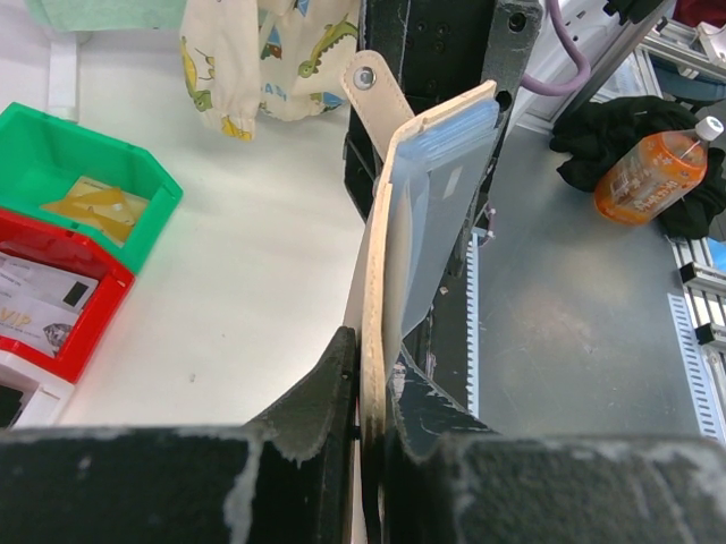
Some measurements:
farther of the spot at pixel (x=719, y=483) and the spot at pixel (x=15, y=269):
spot at pixel (x=15, y=269)
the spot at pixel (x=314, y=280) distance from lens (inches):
23.5
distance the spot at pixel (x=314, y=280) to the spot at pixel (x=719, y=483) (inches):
22.5
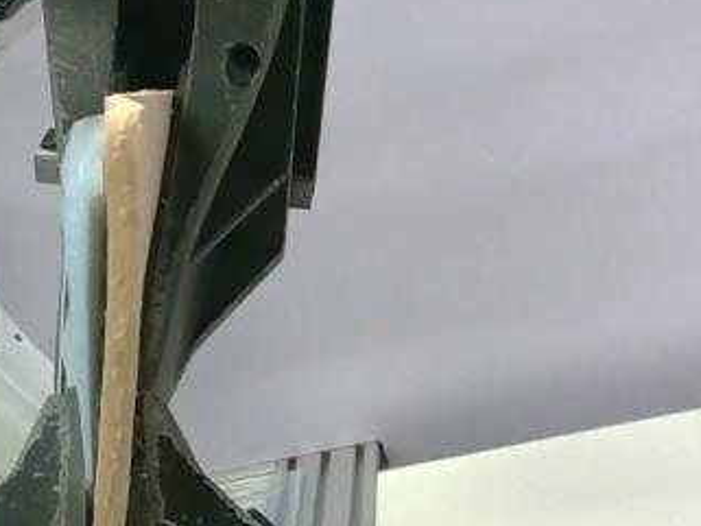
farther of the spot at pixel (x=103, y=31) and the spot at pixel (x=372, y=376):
spot at pixel (x=372, y=376)
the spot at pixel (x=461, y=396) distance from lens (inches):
31.3
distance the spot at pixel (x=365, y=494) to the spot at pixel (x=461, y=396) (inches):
4.5
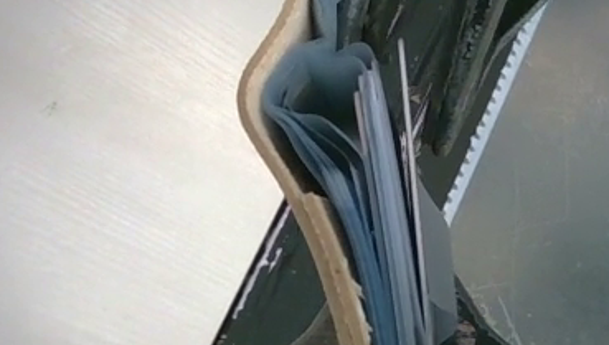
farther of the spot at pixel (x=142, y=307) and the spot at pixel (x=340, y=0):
spot at pixel (x=142, y=307)
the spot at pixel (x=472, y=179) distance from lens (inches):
21.0
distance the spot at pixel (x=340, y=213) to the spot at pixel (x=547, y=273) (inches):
20.9
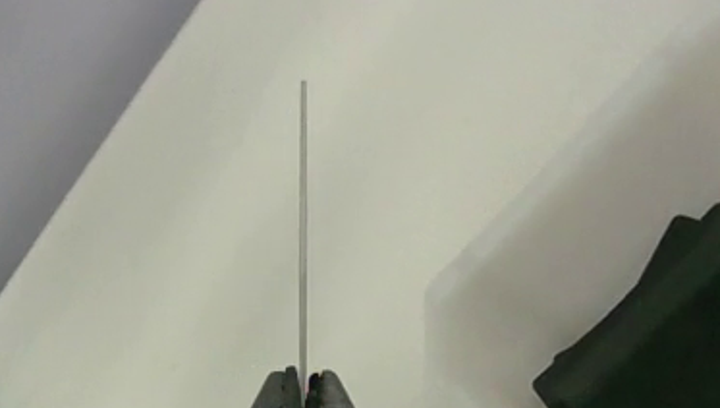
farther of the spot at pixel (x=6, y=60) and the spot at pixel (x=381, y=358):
spot at pixel (x=6, y=60)
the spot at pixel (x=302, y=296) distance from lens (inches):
17.0
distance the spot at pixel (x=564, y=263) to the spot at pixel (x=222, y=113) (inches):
12.8
